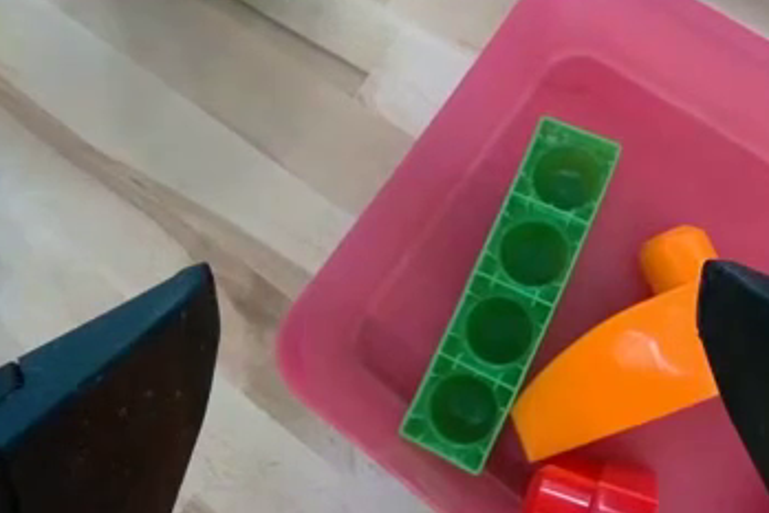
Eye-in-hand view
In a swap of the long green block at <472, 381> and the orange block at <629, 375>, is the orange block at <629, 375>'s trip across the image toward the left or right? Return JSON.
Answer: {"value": "left"}
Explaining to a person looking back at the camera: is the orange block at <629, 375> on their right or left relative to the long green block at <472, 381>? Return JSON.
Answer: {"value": "left"}
